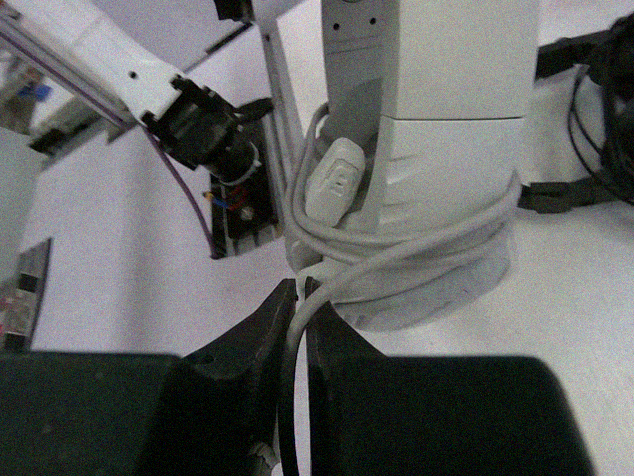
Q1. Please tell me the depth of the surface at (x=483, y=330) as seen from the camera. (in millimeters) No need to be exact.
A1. 308

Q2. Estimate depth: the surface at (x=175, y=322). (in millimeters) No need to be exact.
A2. 479

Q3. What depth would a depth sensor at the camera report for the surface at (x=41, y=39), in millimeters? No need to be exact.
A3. 604

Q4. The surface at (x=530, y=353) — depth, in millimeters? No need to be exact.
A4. 287

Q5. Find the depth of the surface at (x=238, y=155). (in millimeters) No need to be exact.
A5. 460

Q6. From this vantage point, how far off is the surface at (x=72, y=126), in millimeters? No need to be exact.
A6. 852

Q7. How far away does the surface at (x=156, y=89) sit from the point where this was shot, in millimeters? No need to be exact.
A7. 377

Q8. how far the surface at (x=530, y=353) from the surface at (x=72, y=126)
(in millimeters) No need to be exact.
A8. 964

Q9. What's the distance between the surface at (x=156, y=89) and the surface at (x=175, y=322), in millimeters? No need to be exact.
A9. 270

